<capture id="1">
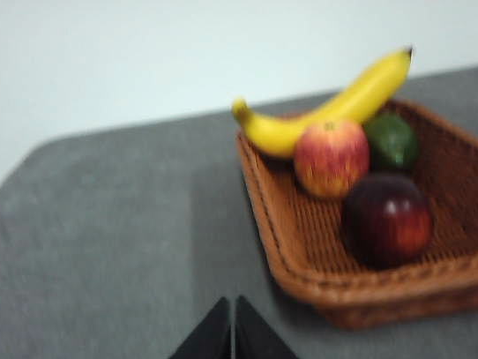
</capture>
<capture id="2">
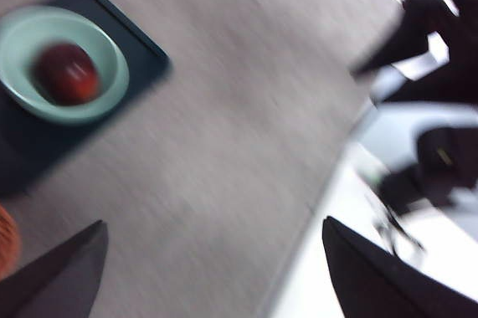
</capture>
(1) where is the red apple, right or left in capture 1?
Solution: right
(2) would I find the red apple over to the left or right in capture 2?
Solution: left
